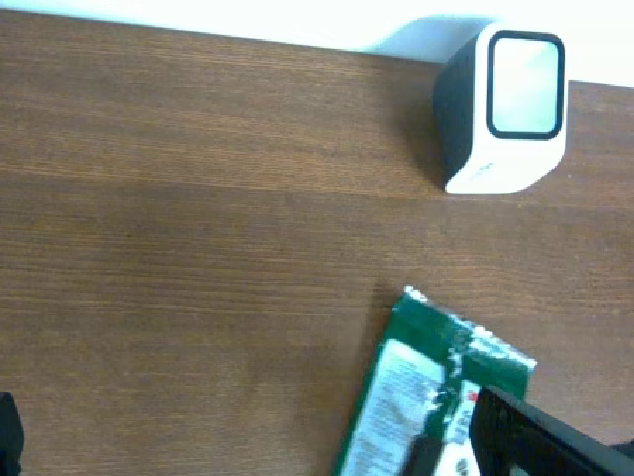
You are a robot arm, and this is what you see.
what correction lines the end effector up with the crinkled packet at x=406, y=465? horizontal and vertical
I need it in centimetres. right by 12.1 cm, down by 22.7 cm
In the approach direction, what's the distance between the fingertips and the crinkled packet at x=406, y=465? I need it in centimetres. 17.2 cm
